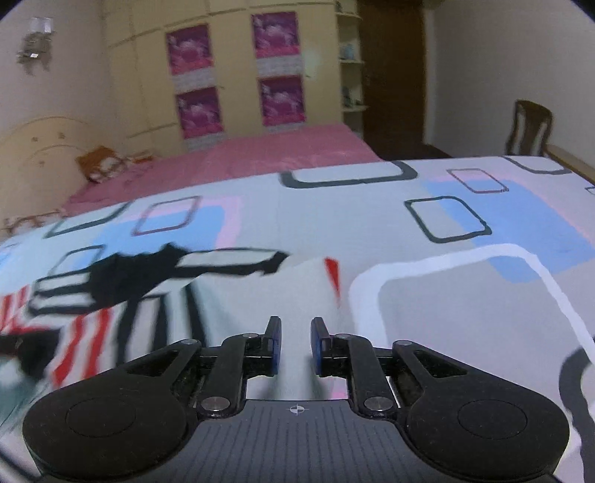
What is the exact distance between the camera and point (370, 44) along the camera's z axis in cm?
225.0

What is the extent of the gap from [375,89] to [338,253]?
3.05m

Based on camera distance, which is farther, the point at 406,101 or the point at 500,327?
the point at 406,101

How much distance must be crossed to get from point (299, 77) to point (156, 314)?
2529 mm

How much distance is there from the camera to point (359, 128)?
109.72 inches

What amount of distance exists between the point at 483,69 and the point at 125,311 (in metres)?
2.96

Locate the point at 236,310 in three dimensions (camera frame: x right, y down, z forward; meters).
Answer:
(-0.057, 0.046, 0.248)

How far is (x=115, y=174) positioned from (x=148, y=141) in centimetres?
80.9

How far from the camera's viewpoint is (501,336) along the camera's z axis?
0.656 feet

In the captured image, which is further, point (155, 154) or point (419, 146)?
point (419, 146)

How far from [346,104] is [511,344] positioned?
2.91m

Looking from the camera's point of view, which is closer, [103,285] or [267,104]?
[103,285]

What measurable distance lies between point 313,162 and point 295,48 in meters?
1.57

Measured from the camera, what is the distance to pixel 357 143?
1473 mm

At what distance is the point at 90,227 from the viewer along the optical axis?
455 mm

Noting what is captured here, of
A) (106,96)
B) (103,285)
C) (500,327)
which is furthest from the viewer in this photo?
(106,96)

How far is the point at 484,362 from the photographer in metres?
0.18

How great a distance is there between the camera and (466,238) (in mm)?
318

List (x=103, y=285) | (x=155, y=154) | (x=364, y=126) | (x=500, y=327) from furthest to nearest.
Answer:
(x=364, y=126)
(x=155, y=154)
(x=103, y=285)
(x=500, y=327)

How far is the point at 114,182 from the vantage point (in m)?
1.55

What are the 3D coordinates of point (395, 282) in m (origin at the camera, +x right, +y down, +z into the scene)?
(0.099, 0.023, 0.272)

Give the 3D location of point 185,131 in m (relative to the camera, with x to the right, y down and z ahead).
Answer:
(-1.053, -1.203, 2.258)

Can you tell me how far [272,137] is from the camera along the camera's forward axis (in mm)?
1774
